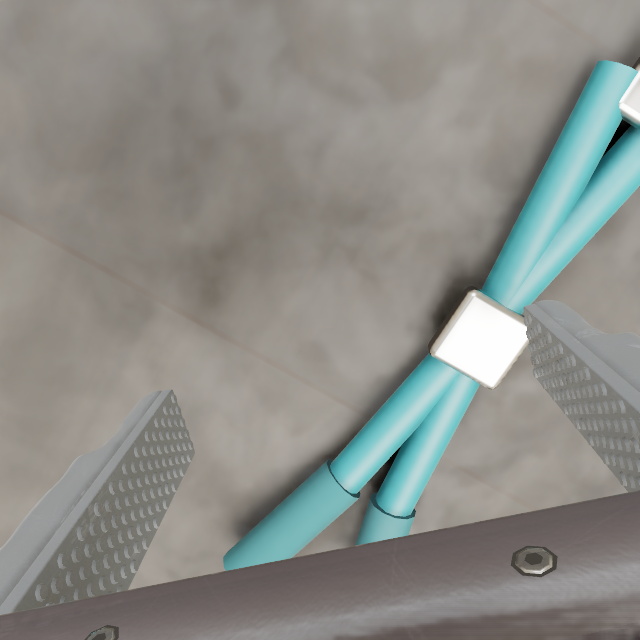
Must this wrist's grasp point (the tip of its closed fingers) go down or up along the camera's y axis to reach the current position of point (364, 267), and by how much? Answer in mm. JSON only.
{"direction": "up", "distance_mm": 40}

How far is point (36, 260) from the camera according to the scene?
0.233 m

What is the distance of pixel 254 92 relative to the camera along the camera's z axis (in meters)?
0.211

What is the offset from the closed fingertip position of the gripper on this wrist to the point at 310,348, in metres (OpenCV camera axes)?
(-0.014, -0.008, 0.053)

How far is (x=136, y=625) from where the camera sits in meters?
0.070

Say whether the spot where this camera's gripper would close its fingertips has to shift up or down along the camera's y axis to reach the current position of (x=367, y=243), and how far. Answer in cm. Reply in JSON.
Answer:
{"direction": "up", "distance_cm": 4.9}

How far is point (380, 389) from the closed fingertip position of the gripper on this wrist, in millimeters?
60

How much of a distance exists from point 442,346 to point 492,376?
0.073 feet

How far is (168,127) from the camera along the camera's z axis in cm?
21.6

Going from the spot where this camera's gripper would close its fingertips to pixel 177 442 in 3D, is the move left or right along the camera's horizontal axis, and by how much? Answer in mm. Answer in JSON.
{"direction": "left", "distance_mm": 53}

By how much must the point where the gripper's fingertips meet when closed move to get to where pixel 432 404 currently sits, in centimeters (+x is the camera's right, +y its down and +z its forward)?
(3.3, 1.2, 4.0)

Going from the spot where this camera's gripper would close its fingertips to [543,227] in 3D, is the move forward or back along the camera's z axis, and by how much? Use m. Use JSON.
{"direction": "forward", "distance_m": 0.019}

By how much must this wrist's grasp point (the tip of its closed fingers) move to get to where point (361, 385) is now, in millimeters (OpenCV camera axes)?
(7, 7, 57)

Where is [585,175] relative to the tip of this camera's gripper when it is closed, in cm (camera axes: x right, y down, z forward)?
(8.0, -6.9, 1.4)

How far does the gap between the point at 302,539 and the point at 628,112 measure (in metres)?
0.196

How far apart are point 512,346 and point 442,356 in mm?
25

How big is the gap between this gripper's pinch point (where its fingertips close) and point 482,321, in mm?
59

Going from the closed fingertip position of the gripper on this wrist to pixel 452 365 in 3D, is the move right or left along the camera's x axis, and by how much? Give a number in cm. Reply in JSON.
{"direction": "right", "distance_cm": 3.9}

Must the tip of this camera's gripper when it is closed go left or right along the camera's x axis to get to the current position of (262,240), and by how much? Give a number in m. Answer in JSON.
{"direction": "left", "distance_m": 0.032}

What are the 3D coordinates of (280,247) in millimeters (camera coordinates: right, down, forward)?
(-15, -28, 226)
